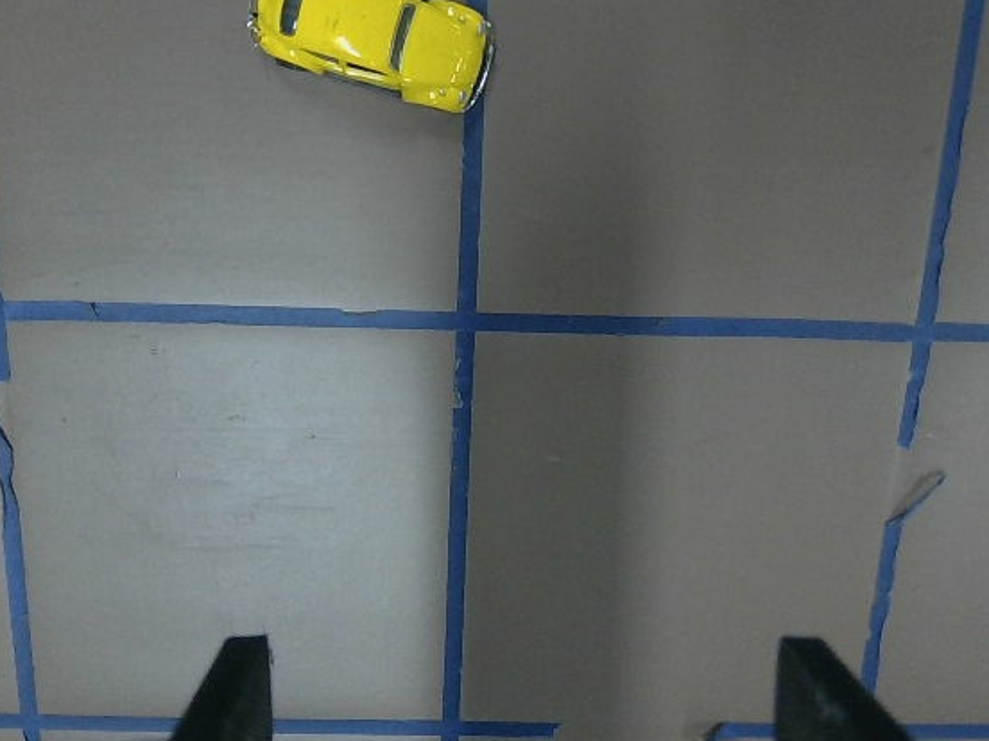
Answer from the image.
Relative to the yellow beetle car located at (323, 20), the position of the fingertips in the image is lower.
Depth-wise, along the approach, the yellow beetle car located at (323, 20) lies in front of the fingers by 0.239m.
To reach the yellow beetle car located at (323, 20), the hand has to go left.
